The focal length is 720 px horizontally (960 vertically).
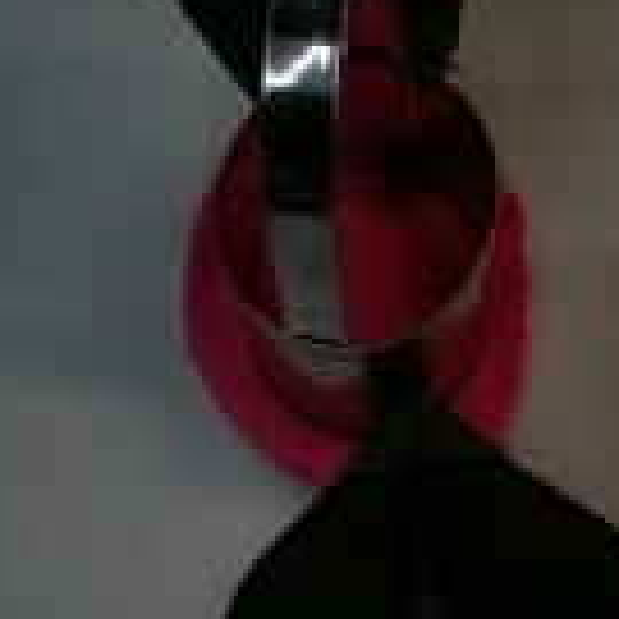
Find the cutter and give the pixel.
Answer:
[341, 190]

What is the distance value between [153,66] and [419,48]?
3.48 inches

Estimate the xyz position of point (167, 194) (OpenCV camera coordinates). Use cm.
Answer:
(-3.1, -1.9, 16.5)

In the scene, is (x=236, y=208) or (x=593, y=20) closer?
(x=236, y=208)

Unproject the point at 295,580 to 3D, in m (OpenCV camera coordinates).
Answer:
(-0.002, 0.025, 0.087)

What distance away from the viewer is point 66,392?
151mm

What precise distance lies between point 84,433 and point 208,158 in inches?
2.08

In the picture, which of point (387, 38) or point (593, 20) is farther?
point (593, 20)

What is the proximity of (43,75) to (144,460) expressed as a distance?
0.084 meters

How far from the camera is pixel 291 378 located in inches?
4.57

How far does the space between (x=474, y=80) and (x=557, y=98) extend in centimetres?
1.9

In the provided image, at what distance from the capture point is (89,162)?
0.172m

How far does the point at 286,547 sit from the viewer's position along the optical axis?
9.5 cm

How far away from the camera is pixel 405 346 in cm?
10.6

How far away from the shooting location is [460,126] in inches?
4.69

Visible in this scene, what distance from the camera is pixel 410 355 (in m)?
0.108

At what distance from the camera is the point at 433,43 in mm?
111

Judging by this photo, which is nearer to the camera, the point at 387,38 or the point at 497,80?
the point at 387,38
